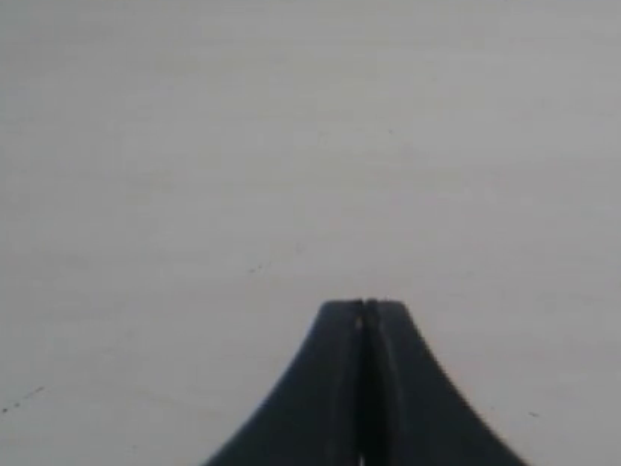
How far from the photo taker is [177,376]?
336mm

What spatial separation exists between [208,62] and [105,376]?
0.290 metres

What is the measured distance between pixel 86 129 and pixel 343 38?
21.8cm

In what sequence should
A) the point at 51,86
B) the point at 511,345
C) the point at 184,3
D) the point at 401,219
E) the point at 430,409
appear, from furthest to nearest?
the point at 184,3
the point at 51,86
the point at 401,219
the point at 511,345
the point at 430,409

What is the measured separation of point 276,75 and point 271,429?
477 mm

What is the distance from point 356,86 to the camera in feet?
1.727

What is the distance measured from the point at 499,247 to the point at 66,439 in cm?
22.5

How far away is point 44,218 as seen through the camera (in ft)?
1.376

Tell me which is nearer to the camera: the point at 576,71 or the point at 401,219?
the point at 401,219

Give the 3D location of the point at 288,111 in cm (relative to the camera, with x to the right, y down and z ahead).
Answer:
(-1.6, -8.3, 50.0)

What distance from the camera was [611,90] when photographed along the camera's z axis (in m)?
0.519

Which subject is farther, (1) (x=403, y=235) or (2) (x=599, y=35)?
(2) (x=599, y=35)

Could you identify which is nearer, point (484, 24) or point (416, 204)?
point (416, 204)

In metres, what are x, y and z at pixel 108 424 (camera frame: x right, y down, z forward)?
(-0.082, 0.077, 0.319)

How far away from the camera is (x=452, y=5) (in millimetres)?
635

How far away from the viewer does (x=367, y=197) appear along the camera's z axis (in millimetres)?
428

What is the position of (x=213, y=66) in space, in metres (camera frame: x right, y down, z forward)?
(-0.073, -0.124, 0.549)

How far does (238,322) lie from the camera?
35.8 cm

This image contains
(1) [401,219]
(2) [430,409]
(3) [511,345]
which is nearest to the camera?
(2) [430,409]

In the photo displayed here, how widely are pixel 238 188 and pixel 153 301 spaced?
0.096 m

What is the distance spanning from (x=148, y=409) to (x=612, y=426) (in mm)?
193

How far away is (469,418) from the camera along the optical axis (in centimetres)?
8.4

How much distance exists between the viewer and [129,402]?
1.072 ft
